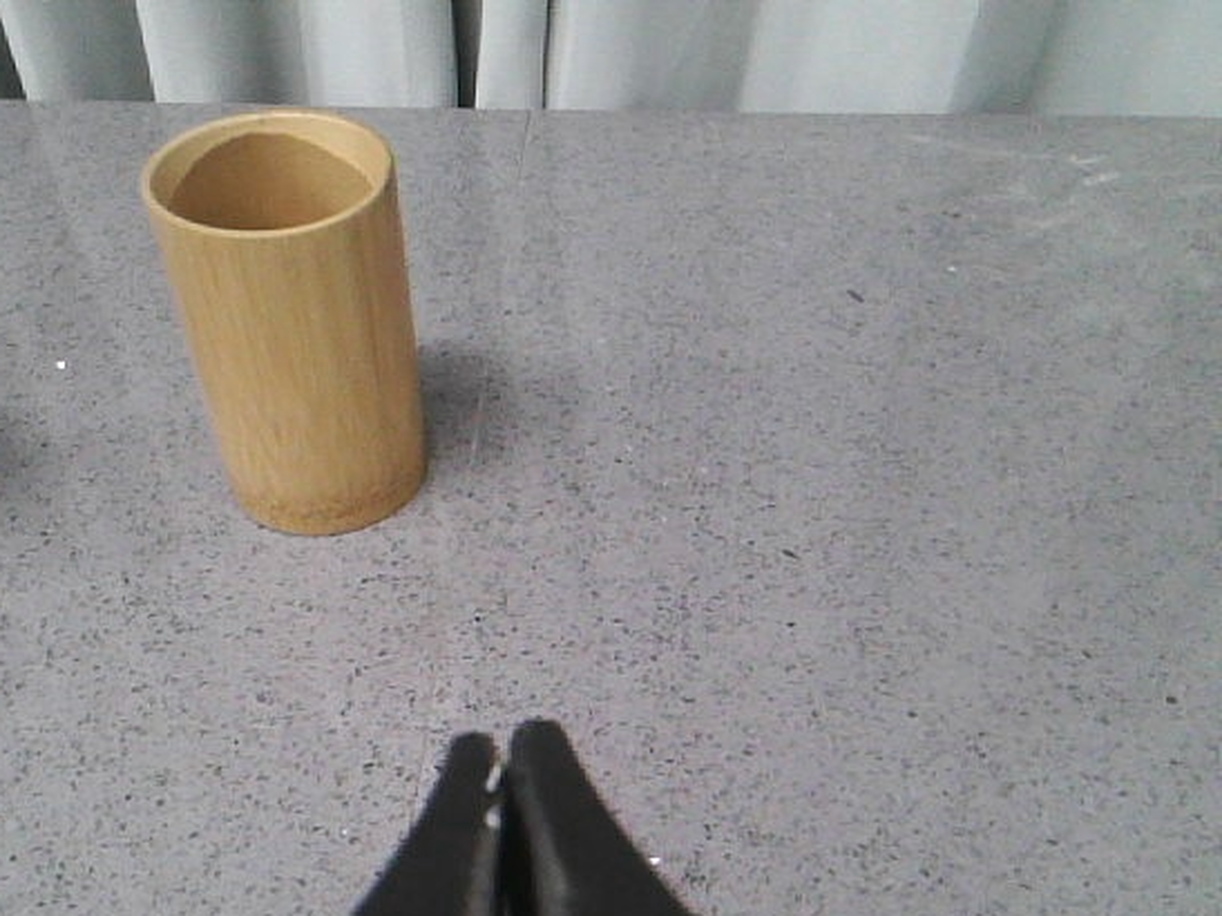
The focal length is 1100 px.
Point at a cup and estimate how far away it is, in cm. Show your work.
Pixel: (271, 206)
Edge pixels: (248, 116), (373, 521)
Apparent size = √((373 − 248)² + (521 − 116)²) = 424 px
Actual size ≈ 14.8 cm
Depth = focal length × actual size ÷ apparent size = 1100 × 14.8 ÷ 424 = 38.4 cm
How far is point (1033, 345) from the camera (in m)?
0.487
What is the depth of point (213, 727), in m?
0.354
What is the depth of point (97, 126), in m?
0.658
